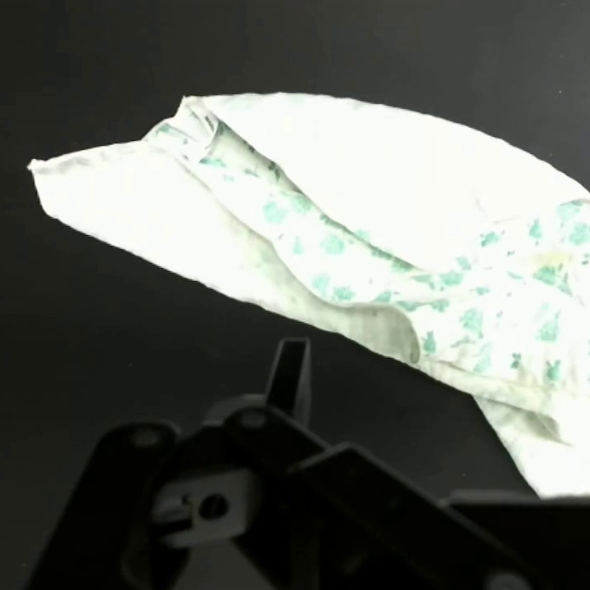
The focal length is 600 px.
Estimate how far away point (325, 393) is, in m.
0.359
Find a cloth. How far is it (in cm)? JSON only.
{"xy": [359, 215], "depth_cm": 31.8}
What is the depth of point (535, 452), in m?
0.345
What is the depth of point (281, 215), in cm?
31.9
